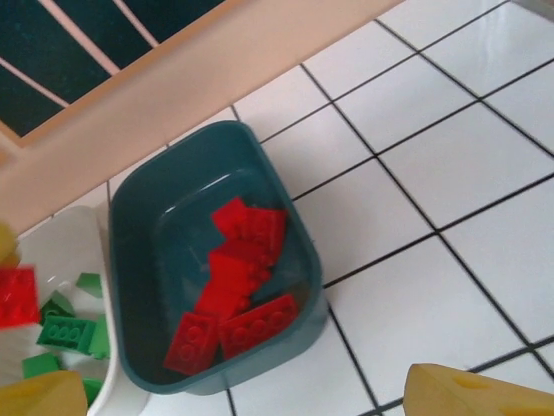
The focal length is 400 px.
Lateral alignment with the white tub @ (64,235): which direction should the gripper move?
left
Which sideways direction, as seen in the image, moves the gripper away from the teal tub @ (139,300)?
right
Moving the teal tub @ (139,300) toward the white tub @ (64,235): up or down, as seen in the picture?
up
